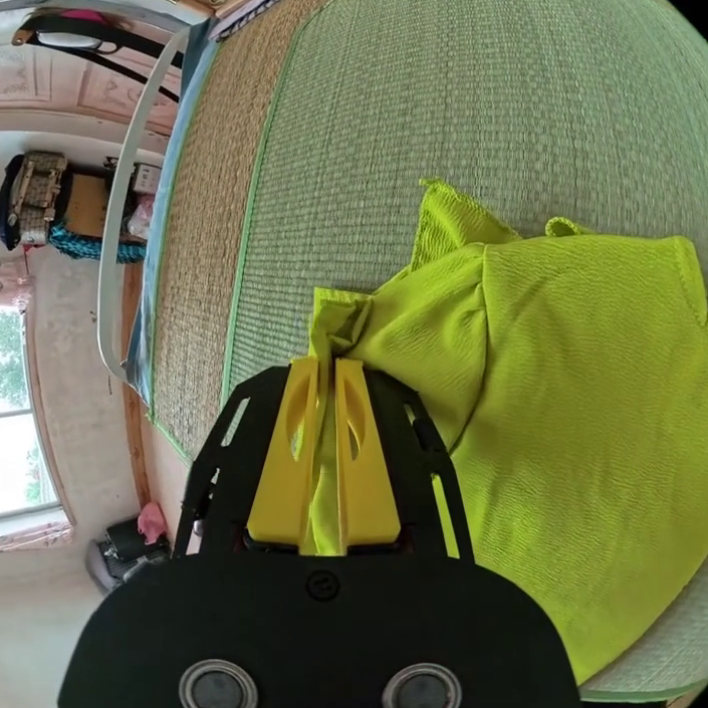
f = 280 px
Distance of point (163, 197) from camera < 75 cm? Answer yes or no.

Yes

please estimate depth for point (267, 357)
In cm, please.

27.3 cm.

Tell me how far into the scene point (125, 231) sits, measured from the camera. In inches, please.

47.4 in, roughly.

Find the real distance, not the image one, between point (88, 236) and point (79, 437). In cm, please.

About 171.5 cm apart.

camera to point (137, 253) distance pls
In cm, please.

141.7 cm, roughly.

